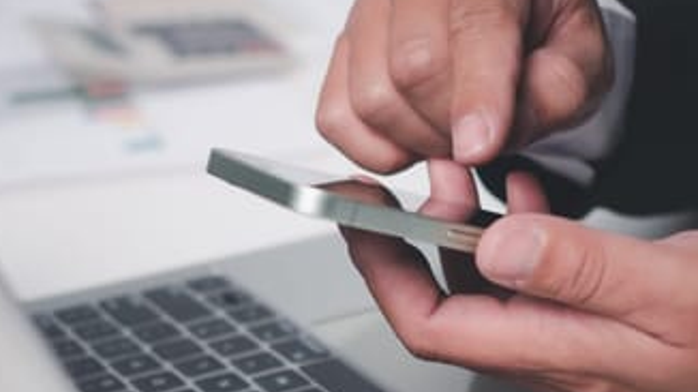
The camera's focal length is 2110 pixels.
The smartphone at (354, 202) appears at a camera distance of 620 mm.
